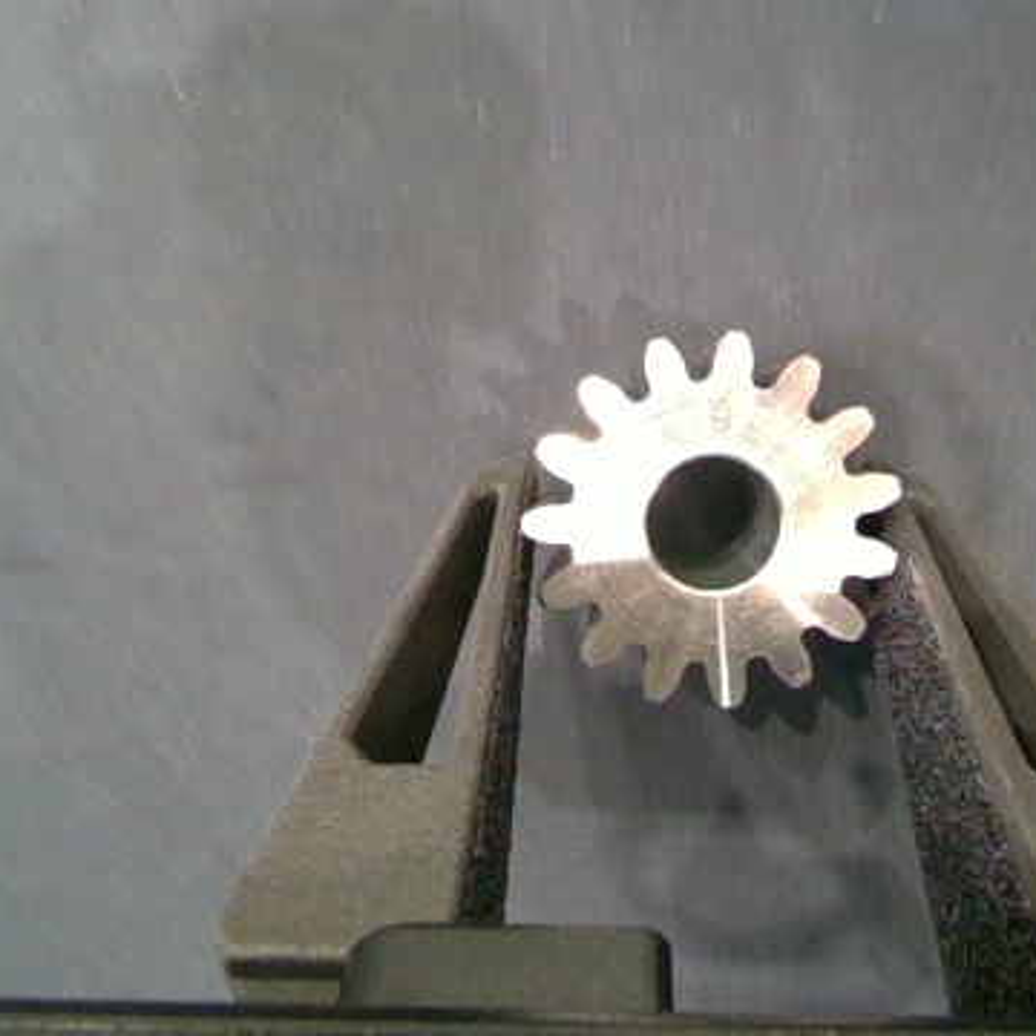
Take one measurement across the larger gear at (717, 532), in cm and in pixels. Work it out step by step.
Real size ≈ 3.8 cm
Endpoints: (656, 340), (757, 658)
Apparent size = √((757 - 656)² + (658 - 340)²) = 334 px
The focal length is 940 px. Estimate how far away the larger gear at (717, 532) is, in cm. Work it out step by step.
Distance = focal length × real size / apparent size = 940 × 3.8 / 334 = 10.7 cm
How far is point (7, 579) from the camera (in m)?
0.146
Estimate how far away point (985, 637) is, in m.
0.094
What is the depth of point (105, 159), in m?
0.142
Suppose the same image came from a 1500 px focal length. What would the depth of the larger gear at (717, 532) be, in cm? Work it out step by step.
Distance = focal length × real size / apparent size = 1500 × 3.8 / 334 = 17.1 cm
